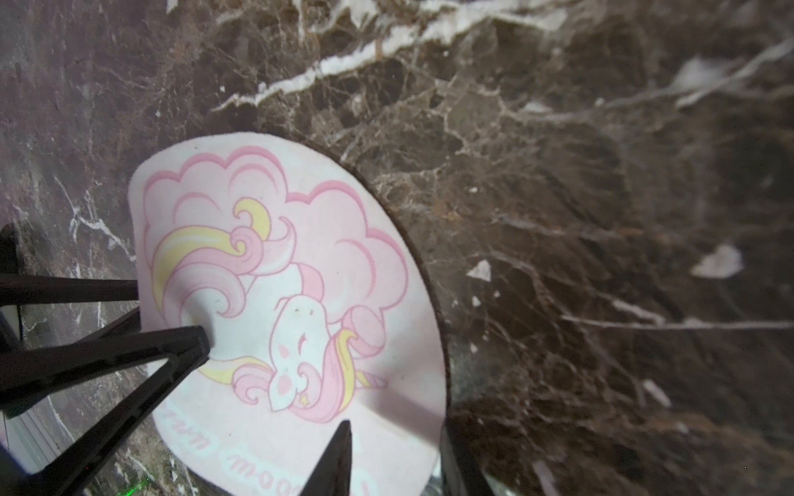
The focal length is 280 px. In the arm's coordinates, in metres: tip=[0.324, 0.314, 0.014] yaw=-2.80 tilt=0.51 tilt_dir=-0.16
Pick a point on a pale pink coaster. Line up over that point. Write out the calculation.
Pale pink coaster: pixel (271, 252)
Spot straight below the gripper: (415, 397)
Gap right in the image ≈ -0.067 m
Gap up in the image ≈ 0.043 m
Image right, in the arm's axes = (cos(yaw), sin(yaw)) = (cos(-2.80), sin(-2.80)) = (-0.942, -0.335)
Image up, in the arm's axes = (-sin(yaw), cos(yaw)) = (0.335, -0.942)
Move = gap right * image right + gap up * image up = -0.067 * (-0.942, -0.335) + 0.043 * (0.335, -0.942) = (0.078, -0.018) m
New position = tip + move = (0.324, 0.314) + (0.078, -0.018) = (0.402, 0.296) m
Length of the move = sqrt(0.078^2 + (-0.018)^2) = 0.080 m
Already lined up (within 0.02 m)? 0.080 >= 0.02, so no
